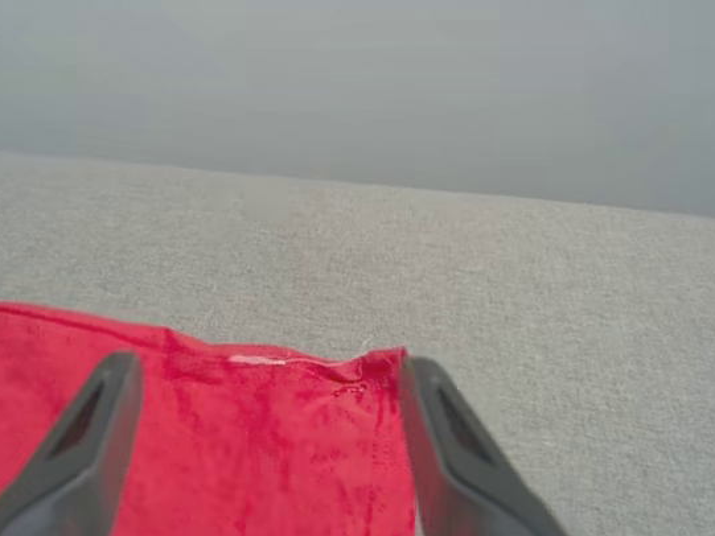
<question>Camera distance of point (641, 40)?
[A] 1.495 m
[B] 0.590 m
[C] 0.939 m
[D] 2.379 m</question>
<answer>[B]</answer>
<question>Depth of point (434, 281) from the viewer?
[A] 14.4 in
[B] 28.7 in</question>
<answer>[A]</answer>
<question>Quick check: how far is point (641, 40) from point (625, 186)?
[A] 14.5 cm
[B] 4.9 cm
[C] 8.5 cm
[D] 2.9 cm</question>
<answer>[A]</answer>
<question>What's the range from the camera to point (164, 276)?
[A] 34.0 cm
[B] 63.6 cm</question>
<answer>[A]</answer>
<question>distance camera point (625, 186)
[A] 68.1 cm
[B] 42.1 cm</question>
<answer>[A]</answer>
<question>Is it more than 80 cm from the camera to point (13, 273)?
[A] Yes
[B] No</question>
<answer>[B]</answer>
